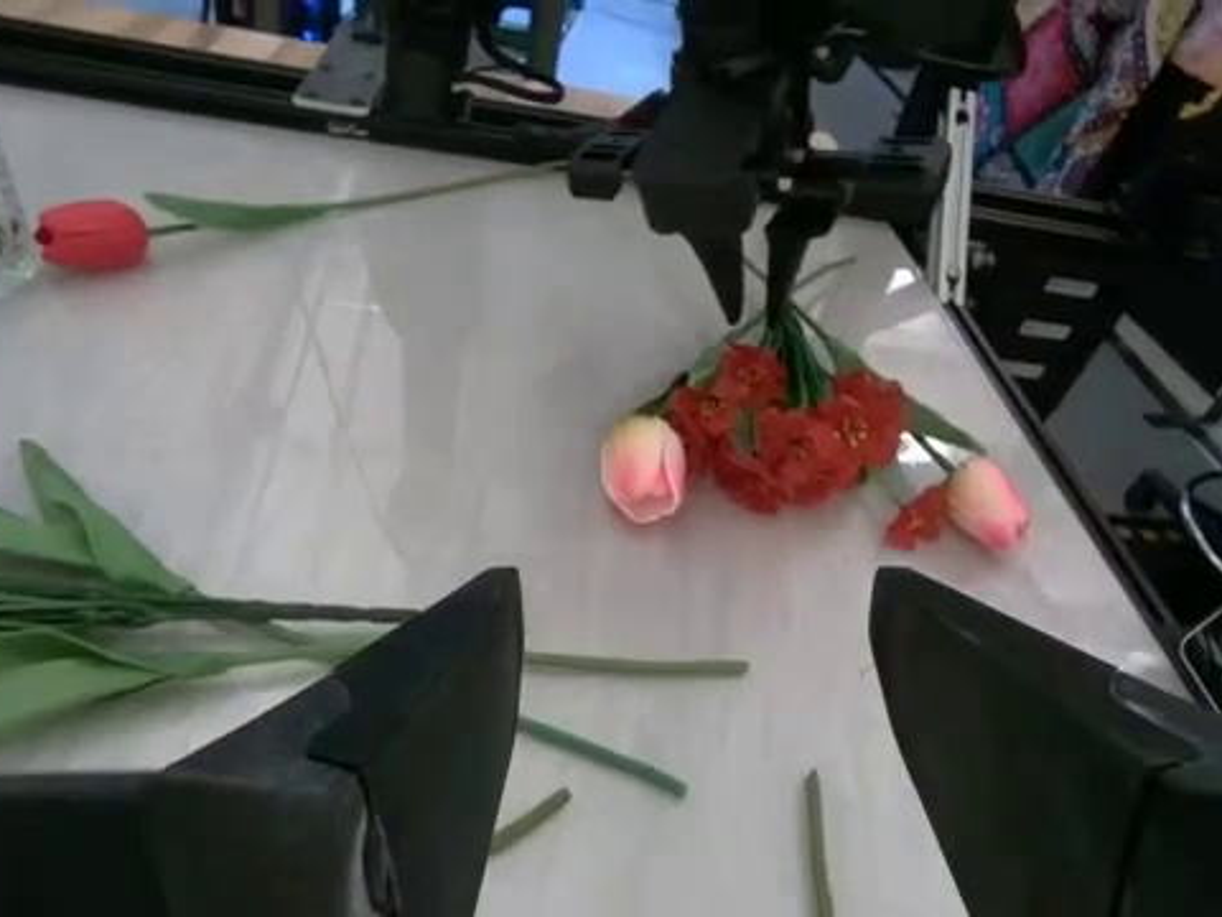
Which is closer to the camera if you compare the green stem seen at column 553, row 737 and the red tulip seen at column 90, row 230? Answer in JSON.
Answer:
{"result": "green stem"}
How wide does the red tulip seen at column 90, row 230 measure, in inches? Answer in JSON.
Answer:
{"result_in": 1.3}
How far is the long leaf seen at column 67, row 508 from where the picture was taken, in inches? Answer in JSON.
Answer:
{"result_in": 11.3}
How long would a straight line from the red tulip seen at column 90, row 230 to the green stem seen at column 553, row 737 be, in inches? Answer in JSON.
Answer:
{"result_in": 13.0}
